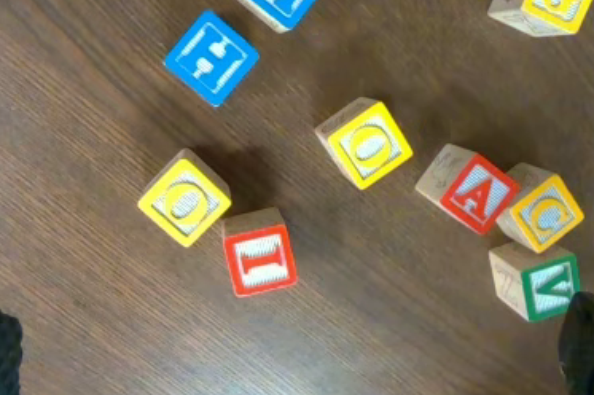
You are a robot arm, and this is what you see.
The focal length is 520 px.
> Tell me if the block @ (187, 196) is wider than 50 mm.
No.
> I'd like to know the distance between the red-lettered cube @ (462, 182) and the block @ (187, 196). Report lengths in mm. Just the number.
128
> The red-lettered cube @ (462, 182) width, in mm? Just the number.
40
